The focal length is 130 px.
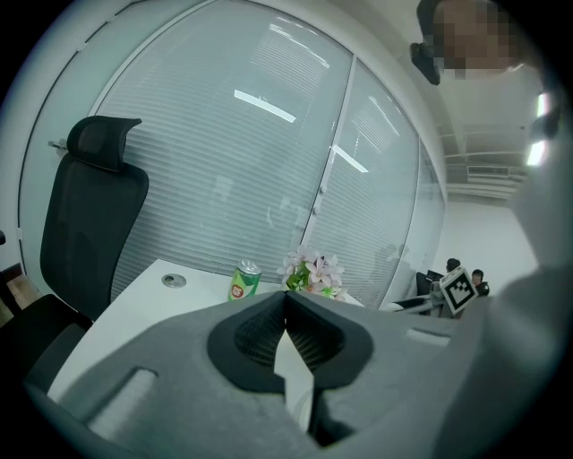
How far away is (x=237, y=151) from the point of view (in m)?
0.43

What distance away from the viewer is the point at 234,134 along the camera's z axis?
1.339 feet

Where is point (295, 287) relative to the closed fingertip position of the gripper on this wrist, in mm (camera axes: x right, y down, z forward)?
(11, 95, 212)

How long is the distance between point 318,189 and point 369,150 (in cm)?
46.6

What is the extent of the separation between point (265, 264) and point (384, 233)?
0.84 m

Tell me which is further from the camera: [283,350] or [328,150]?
[328,150]

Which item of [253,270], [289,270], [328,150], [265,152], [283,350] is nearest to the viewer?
[283,350]

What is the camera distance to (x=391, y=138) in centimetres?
74.6

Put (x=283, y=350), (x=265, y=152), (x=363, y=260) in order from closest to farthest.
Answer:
(x=283, y=350), (x=265, y=152), (x=363, y=260)

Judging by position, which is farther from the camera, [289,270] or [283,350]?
[289,270]

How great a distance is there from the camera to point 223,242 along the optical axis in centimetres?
46.3

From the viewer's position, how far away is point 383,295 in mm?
1040

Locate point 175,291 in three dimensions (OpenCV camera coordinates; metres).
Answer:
(-0.268, 0.153, 0.253)

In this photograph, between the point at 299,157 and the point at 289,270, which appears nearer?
the point at 289,270

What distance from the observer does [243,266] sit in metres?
0.30

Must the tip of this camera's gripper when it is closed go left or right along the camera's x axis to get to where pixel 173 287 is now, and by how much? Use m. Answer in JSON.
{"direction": "left", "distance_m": 0.292}

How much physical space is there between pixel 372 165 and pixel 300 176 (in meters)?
0.51

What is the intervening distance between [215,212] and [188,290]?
0.868ft

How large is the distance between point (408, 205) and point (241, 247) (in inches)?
53.96

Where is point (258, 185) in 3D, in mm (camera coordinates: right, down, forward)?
(-106, -158, 477)

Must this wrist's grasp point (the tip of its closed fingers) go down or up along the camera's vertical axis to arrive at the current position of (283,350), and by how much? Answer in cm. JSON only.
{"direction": "down", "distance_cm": 18.8}

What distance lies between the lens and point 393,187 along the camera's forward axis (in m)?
0.81

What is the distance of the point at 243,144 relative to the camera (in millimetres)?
429

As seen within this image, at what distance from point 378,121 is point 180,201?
1.20 meters

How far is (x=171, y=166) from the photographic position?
0.35m

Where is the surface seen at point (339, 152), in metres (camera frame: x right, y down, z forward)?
(0.254, -0.365, 0.583)

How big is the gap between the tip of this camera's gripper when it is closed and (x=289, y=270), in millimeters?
225
